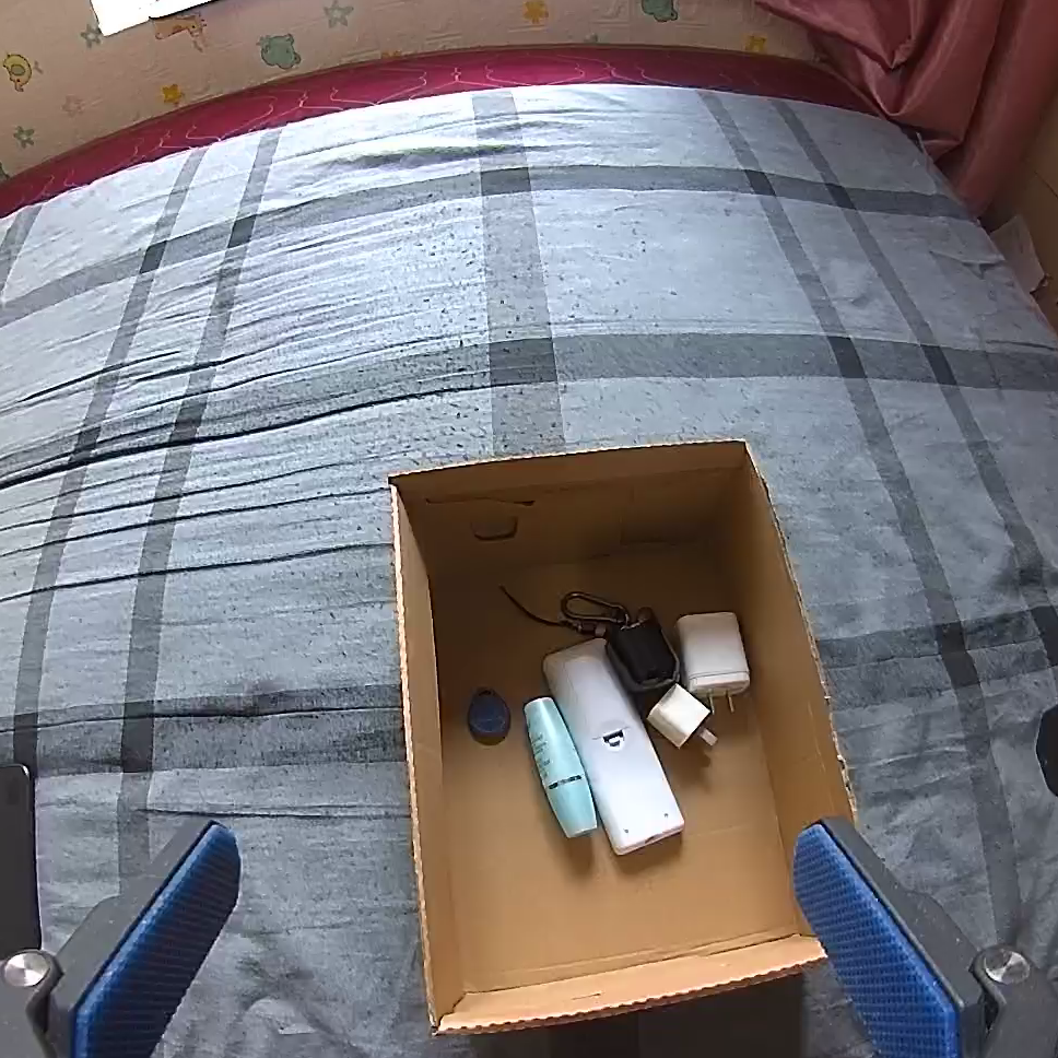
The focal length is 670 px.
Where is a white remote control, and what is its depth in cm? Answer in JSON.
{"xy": [616, 755], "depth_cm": 40.5}
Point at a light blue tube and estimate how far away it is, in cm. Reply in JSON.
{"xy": [560, 766], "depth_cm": 39.7}
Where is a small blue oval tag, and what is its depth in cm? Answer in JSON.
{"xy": [489, 717], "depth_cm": 43.2}
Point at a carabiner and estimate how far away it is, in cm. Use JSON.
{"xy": [585, 624], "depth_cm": 45.7}
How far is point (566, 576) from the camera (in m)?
0.471
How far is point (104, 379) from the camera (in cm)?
57.6
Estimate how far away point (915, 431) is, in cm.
51.4
